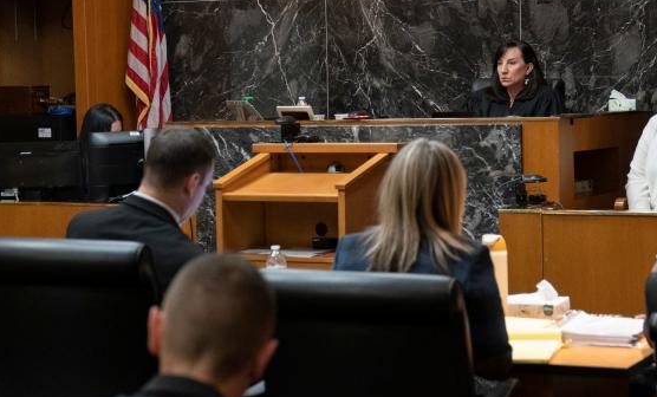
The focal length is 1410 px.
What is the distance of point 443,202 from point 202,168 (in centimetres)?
70

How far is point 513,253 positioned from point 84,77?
4.75 metres

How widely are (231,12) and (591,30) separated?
8.95 feet

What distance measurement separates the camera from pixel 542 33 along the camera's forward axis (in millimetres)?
9724

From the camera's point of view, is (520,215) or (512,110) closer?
(520,215)

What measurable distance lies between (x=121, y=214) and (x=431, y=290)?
111 centimetres

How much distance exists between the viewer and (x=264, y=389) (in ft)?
11.6

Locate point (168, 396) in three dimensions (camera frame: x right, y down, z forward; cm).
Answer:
(-23, 28, 198)

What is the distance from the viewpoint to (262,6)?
10.5m

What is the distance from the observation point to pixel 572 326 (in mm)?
4004

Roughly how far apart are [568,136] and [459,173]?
12.8ft

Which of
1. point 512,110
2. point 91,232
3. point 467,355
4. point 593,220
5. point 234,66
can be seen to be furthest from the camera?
point 234,66

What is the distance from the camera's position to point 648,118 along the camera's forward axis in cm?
907

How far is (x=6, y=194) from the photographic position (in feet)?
24.8

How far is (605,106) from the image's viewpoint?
9485mm

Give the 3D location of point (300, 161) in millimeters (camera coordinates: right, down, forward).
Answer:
(-144, -193, 7286)

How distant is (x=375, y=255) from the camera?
140 inches

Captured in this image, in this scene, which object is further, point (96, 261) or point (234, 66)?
point (234, 66)

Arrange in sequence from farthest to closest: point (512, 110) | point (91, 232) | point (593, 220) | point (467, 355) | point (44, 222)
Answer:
point (512, 110) > point (44, 222) > point (593, 220) > point (91, 232) > point (467, 355)

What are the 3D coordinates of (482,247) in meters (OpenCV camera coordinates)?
(0.38, 0.12, 3.52)

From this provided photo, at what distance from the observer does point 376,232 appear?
364 centimetres

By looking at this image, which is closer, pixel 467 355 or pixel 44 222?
pixel 467 355

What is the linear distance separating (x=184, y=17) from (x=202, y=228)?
11.9 ft
